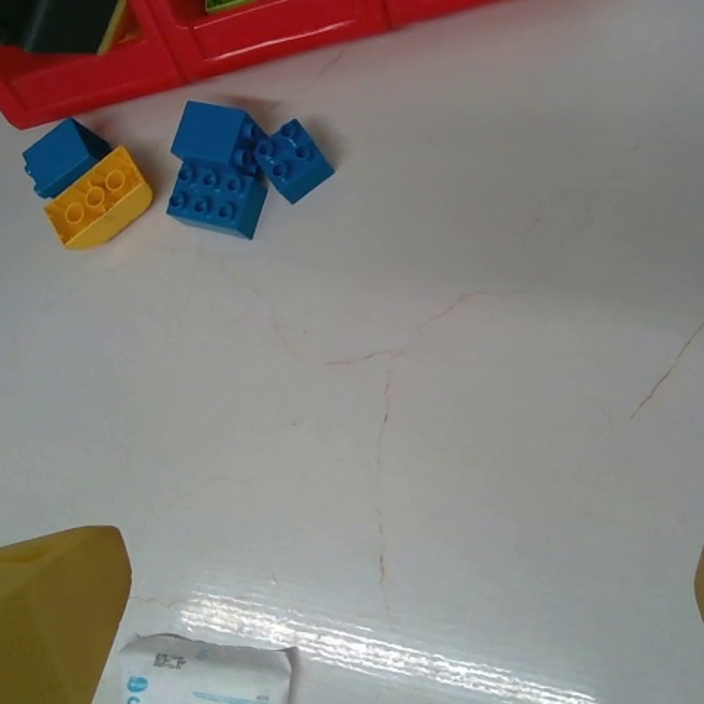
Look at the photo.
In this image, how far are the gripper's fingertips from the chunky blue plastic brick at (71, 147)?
I estimate 34.8 cm.

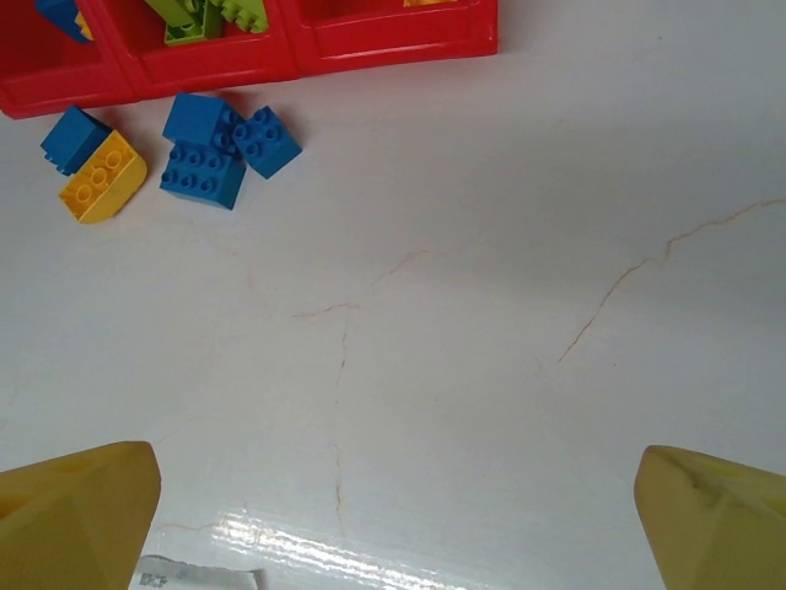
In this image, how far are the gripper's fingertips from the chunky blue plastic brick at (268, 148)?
I estimate 25.9 cm.

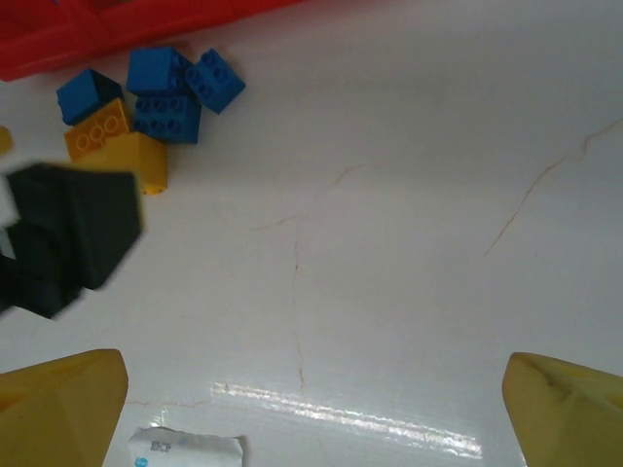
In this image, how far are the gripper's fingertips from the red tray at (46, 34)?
I estimate 35.4 cm.

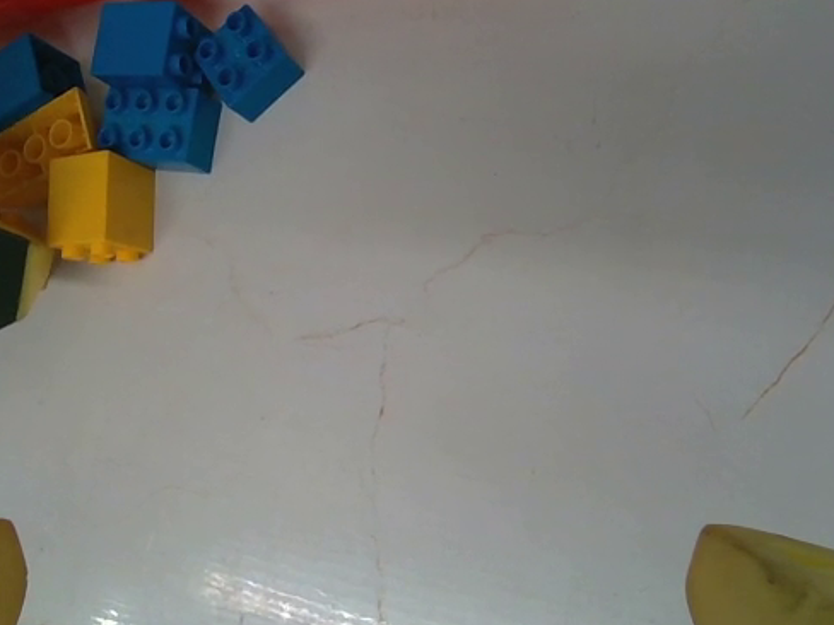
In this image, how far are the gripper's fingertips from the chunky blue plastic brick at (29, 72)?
I estimate 28.7 cm.

